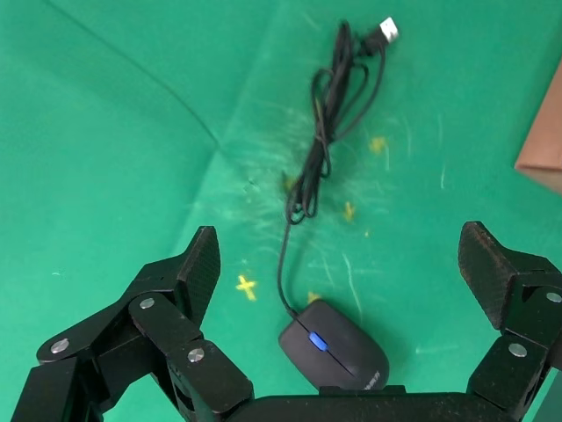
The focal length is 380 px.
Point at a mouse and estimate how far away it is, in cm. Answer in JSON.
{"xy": [335, 345], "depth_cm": 30.5}
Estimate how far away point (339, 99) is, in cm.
28.0
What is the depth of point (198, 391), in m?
0.07
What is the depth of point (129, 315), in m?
0.10
